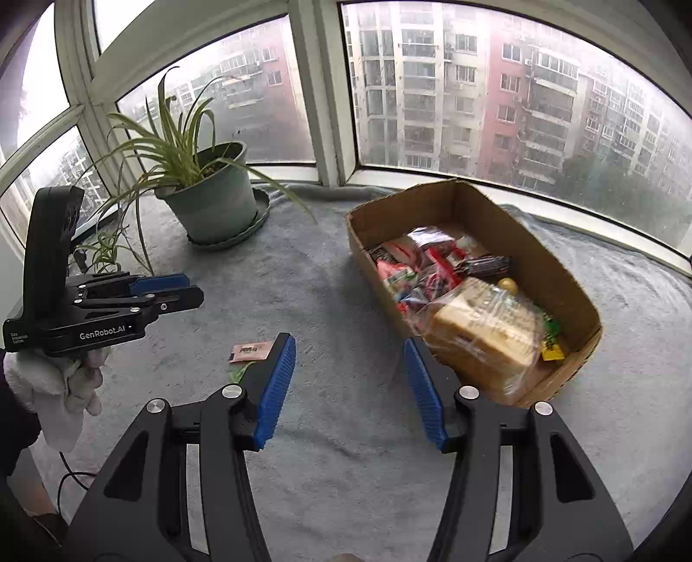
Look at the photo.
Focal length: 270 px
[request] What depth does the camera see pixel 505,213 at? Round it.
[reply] Roughly 0.26 metres from the viewpoint.
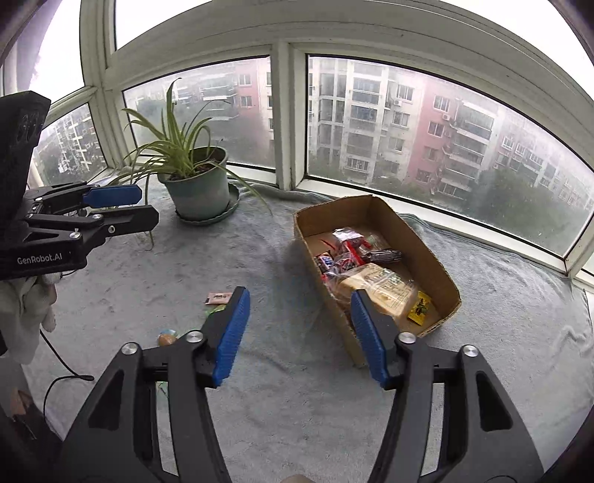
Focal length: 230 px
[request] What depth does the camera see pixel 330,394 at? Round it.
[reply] Roughly 0.23 metres from the viewpoint.
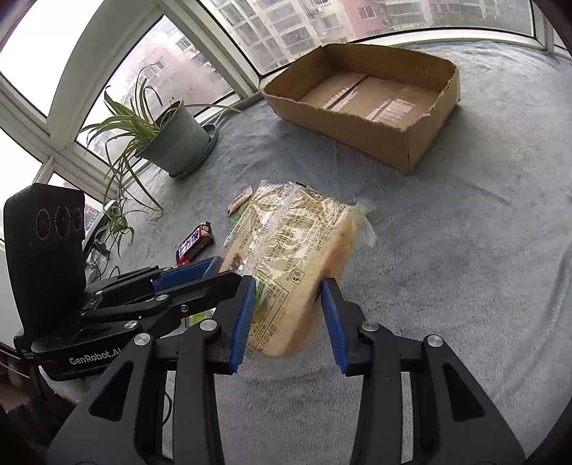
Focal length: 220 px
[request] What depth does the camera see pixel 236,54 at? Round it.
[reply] Roughly 0.35 metres from the viewpoint.
